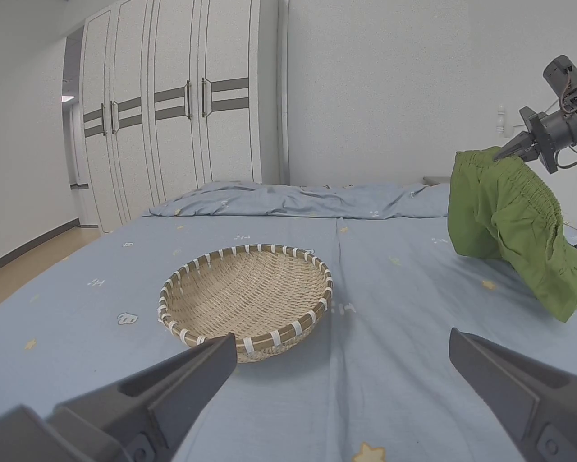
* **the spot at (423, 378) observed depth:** 23.8 cm
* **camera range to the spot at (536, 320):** 24.9 cm
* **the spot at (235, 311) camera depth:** 41.0 cm
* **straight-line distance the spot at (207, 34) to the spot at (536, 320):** 189.6 cm
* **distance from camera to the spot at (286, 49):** 153.8 cm
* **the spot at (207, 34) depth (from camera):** 116.1 cm
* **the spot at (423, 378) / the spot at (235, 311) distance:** 31.6 cm
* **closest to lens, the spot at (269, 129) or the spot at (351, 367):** The spot at (351, 367)
